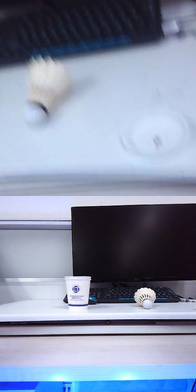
(1) How far is the keyboard @ <57, 32> away from the badminton @ <45, 91>? Roughly is fine. Answer in a sentence.
Solution: Taking depth into account, the keyboard @ <57, 32> and the badminton @ <45, 91> are 20 centimetres apart.
(2) Between the point at <170, 146> and the flat dish @ <156, 134>, what's the distance? Roughly is fine. Answer in a sentence.
Solution: A straight line from the point at <170, 146> to the flat dish @ <156, 134> would be 2 centimetres long.
(3) What's the distance from my viewpoint to the flat dish @ <156, 134>? Roughly is fine. Answer in a sentence.
Solution: The camera is separated from the flat dish @ <156, 134> by 32 centimetres.
(4) I need the actual distance from the point at <142, 37> to the point at <15, 69>, not the on-screen one. Roughly is fine. Answer in a sentence.
Solution: The straight-line distance between the point at <142, 37> and the point at <15, 69> is 23 centimetres.
(5) Tell me which of the badminton @ <45, 91> and the keyboard @ <57, 32> sits nearer to the lens. Answer in a sentence.
Solution: Out of the badminton @ <45, 91> and the keyboard @ <57, 32>, closest to the camera is the badminton.
